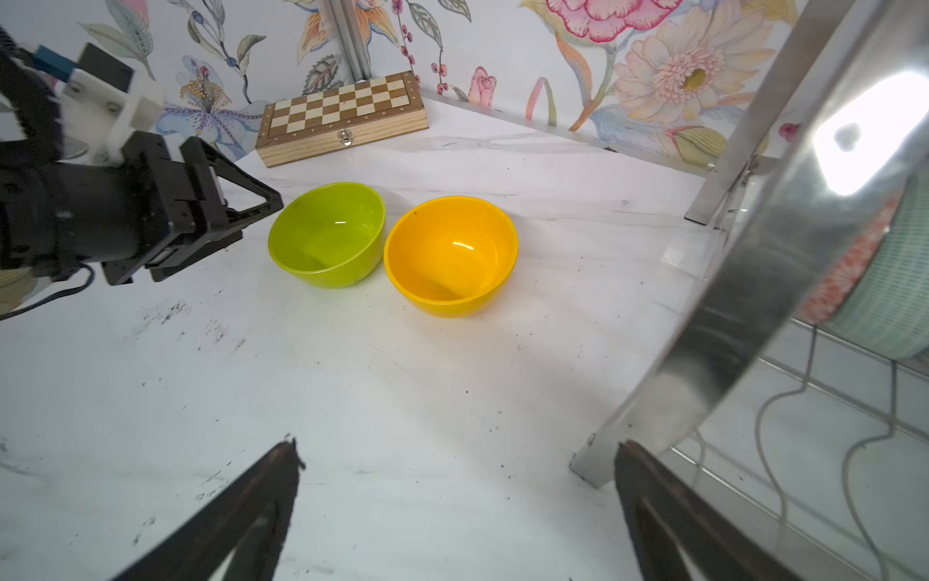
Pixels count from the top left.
What distance along the pointing axis separates the jaws from the lime green bowl at (327, 231)?
(A) 44 cm
(B) 28 cm
B
Would you say the orange-yellow bowl at (453, 243) is less than 9.7 cm from the gripper's fingertips?
(A) Yes
(B) No
B
Before grasping the lime green bowl at (327, 231), should you move the gripper right?
(A) Yes
(B) No
B
